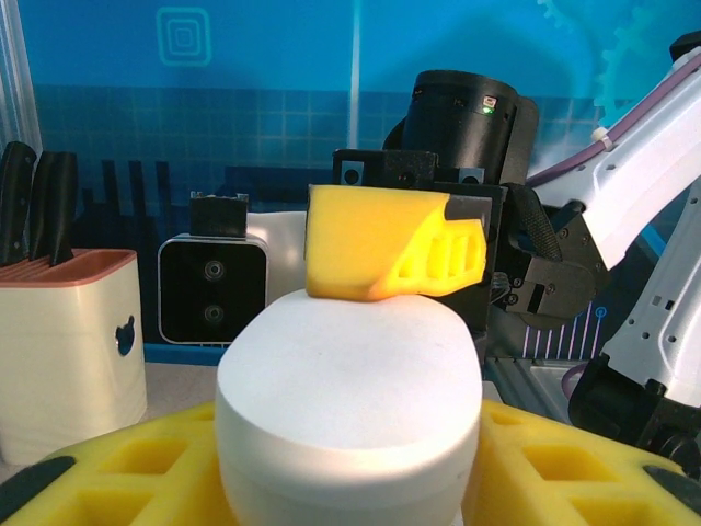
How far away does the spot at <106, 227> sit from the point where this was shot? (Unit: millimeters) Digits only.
678

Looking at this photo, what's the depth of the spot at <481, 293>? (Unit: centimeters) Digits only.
15.0

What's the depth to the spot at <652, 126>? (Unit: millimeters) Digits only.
266

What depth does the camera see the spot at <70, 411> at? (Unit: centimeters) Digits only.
42.4

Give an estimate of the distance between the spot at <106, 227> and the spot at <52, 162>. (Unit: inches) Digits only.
9.6

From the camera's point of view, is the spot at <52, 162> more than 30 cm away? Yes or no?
yes

